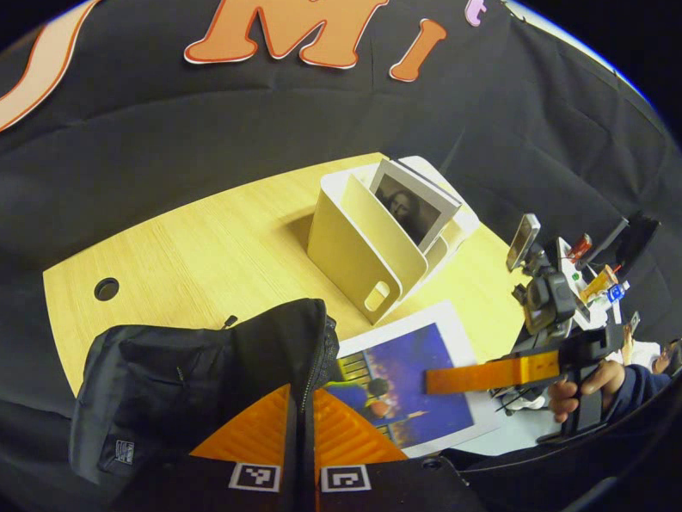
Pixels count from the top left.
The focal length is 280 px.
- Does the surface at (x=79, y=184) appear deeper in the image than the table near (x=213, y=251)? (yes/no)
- No
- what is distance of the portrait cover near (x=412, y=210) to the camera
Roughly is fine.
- 48 centimeters
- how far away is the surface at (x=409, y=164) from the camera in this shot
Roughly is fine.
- 62 centimeters
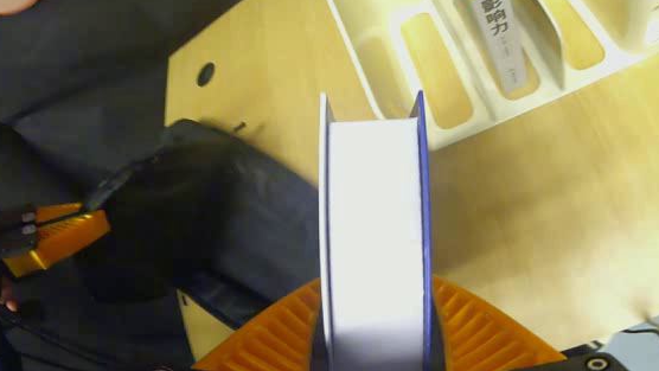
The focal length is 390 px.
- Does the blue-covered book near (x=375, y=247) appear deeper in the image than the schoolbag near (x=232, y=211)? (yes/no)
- No
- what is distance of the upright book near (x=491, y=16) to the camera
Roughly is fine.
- 24 centimeters
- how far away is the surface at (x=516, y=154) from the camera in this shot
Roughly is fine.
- 37 centimeters
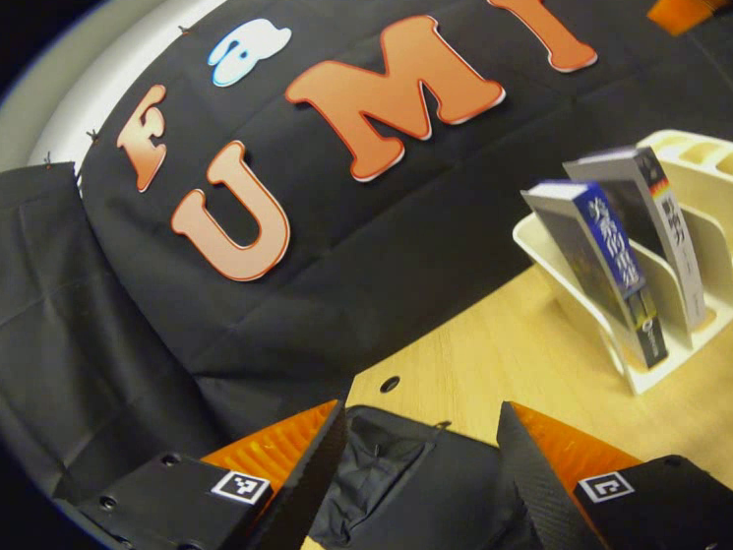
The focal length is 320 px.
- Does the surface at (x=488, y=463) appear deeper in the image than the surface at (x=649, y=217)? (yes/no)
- Yes
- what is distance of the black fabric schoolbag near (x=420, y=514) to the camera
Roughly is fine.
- 26 centimeters
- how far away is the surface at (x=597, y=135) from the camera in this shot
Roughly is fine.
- 47 centimeters
